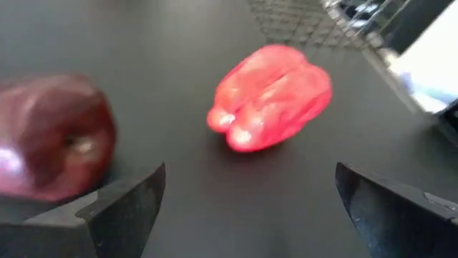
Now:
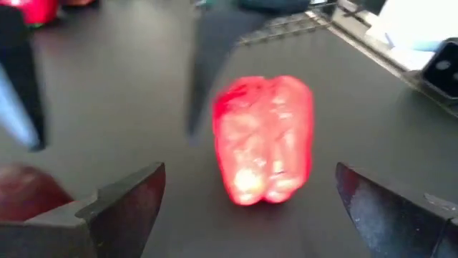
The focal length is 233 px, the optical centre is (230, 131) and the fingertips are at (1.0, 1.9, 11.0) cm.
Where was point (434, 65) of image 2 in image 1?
[452, 112]
